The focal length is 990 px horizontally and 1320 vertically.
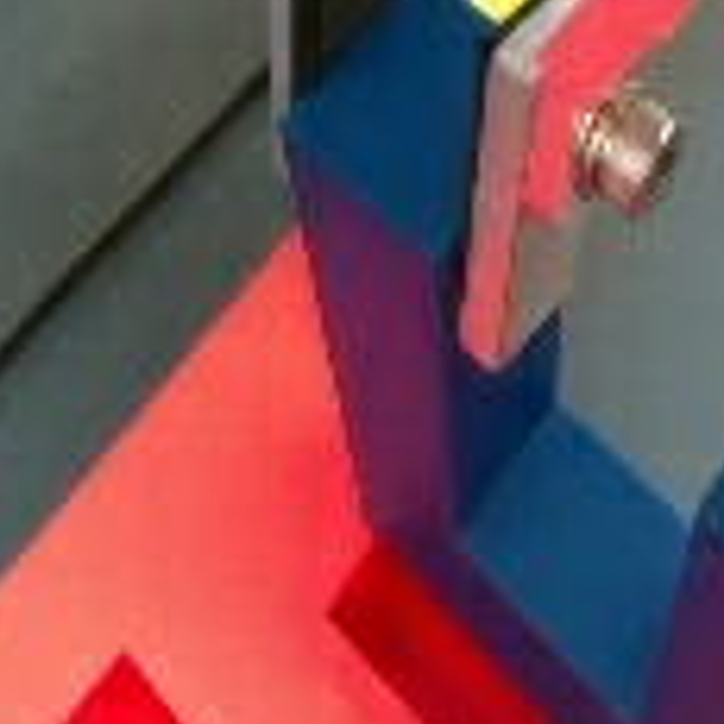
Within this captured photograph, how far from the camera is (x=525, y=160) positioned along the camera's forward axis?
0.116m

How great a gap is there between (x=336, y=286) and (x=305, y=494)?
0.078 meters

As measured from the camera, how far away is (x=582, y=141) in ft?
0.367

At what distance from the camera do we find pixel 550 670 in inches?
7.41

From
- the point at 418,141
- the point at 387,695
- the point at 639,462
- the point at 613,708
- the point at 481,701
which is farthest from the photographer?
the point at 639,462

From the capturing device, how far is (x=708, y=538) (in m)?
0.115

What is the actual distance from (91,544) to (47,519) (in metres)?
0.075

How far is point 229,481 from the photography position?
9.20 inches

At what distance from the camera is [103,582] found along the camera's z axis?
0.226 meters

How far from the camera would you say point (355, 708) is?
207 mm

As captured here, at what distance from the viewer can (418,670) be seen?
23.6cm

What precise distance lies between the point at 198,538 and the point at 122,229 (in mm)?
141

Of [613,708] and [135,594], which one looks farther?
[135,594]

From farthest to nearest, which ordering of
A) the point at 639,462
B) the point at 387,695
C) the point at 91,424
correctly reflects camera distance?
the point at 91,424, the point at 639,462, the point at 387,695

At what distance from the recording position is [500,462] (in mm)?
188

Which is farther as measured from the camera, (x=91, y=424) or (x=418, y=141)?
(x=91, y=424)

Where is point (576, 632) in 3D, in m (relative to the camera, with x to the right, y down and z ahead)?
(0.039, 0.037, 0.179)

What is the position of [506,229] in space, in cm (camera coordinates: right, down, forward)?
(1.8, -1.2, 12.4)

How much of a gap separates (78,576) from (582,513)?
116mm

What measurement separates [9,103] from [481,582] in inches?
8.27

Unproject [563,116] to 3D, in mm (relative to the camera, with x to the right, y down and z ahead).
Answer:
(23, -21, 112)

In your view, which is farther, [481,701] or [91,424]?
[91,424]

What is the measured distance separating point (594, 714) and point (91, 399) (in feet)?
0.623
